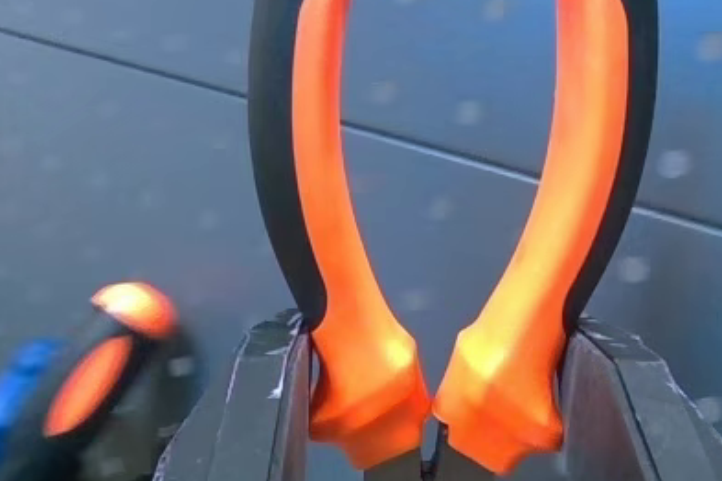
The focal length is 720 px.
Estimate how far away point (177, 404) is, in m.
0.239
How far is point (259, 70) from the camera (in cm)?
11.2
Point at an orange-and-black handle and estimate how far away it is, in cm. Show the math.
Position in the image: (85, 379)
Opposite edges: (35, 388), (99, 430)
Span in the image = sqrt((99 - 35)**2 + (430 - 388)**2) = 77 px
Actual span ~ 2.2 cm
Distance from the camera = focal length * actual span / span in the image = 720 * 2.2 / 77 = 20.6 cm
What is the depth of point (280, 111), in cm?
11.2
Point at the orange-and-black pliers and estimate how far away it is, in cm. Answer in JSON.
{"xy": [493, 406], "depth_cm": 12.7}
